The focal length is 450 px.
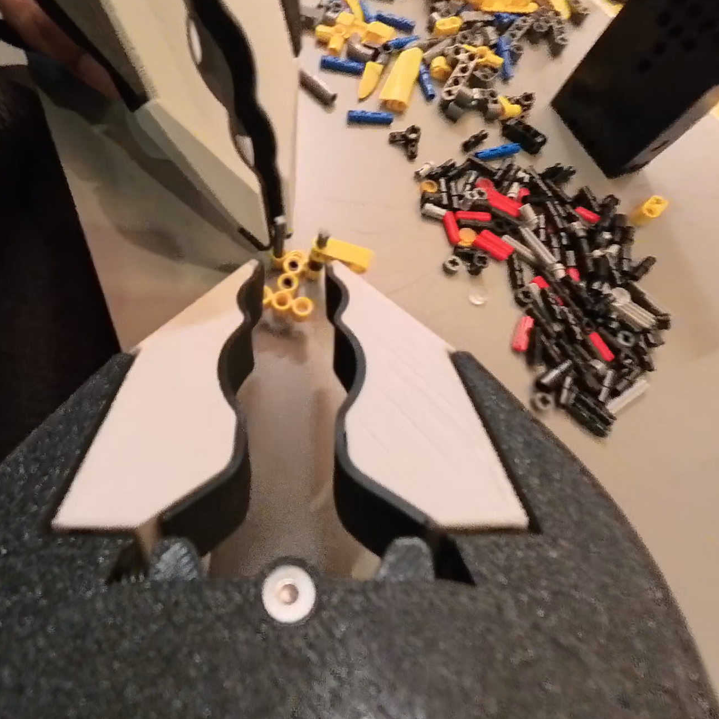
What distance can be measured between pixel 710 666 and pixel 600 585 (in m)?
0.16

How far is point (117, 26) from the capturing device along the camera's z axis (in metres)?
0.11

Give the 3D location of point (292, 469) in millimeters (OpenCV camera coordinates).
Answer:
(-27, 38, 165)

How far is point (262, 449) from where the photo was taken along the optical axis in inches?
6.48

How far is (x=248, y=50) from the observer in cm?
13.9

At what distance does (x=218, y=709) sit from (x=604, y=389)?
18.9 cm

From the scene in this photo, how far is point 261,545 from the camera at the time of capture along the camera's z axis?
156 mm

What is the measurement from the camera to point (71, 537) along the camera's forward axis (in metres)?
0.06

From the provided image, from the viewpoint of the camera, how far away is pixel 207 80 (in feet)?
0.54

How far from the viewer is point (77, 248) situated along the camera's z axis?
17.2cm

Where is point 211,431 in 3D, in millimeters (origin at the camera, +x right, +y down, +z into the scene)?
(-26, 12, 76)

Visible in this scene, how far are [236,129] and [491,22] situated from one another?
0.19m

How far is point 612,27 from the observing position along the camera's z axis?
210 mm

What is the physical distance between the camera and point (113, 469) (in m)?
0.07

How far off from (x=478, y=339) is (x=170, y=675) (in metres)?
0.17

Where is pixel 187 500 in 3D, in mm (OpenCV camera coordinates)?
(-26, 20, 66)
